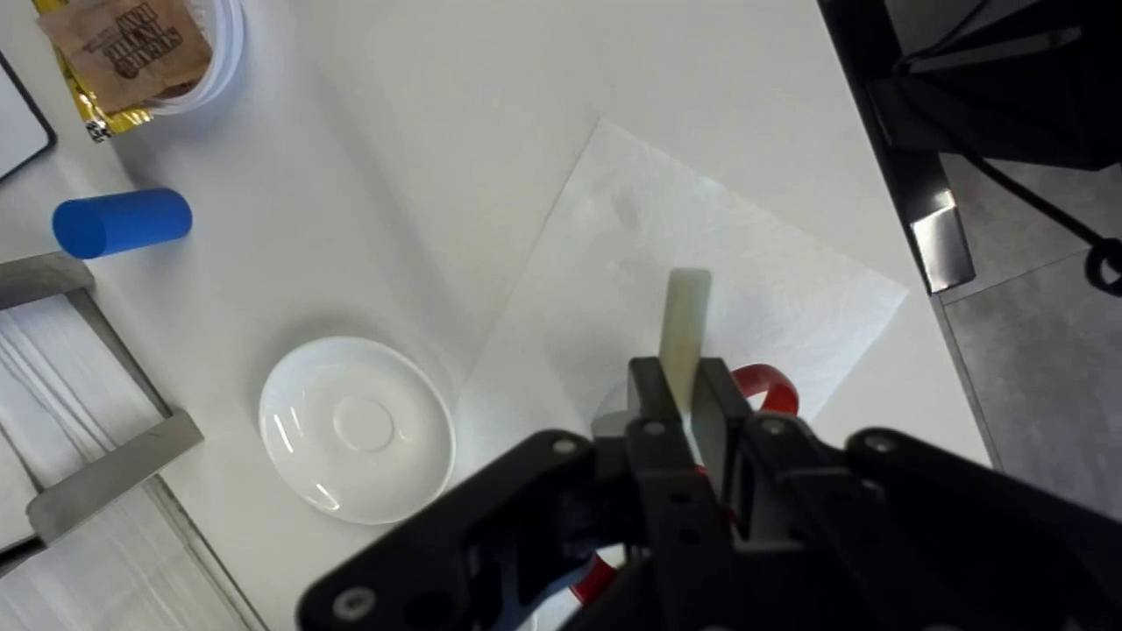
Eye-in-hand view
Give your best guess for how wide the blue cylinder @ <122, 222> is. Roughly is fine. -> Maybe 1 inch.
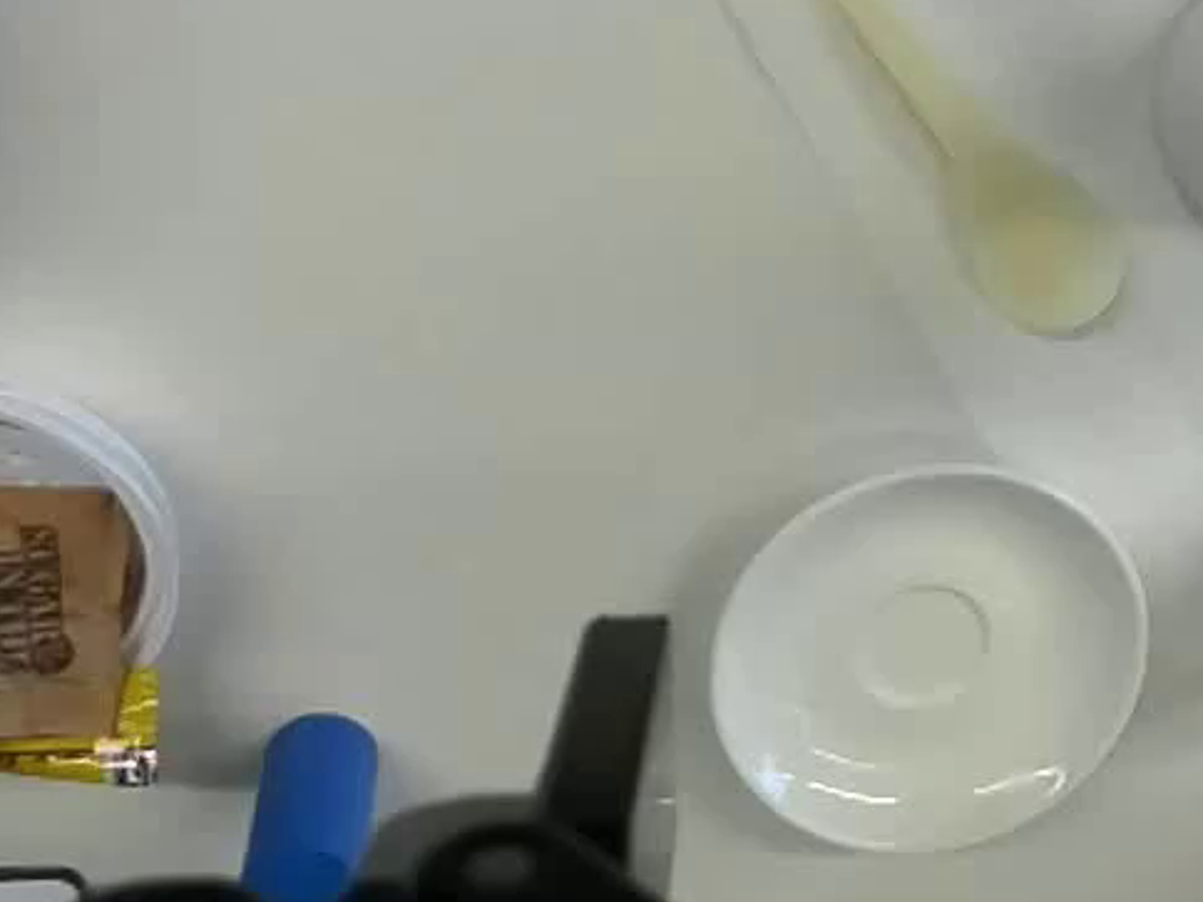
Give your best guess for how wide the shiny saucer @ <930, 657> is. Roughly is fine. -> Maybe 5 inches.
